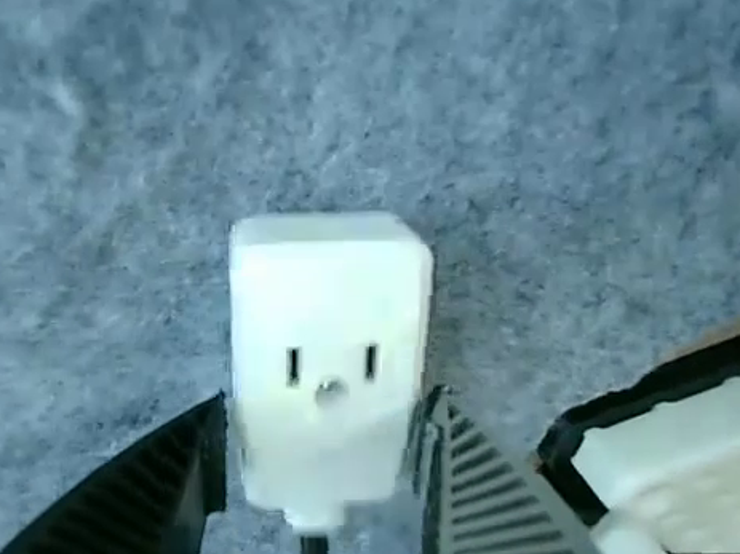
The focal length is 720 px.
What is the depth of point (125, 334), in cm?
12.5
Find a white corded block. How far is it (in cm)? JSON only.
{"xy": [691, 465], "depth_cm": 14.0}
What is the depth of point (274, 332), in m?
0.111
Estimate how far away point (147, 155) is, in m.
0.109
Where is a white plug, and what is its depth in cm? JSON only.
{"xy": [328, 288], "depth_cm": 10.8}
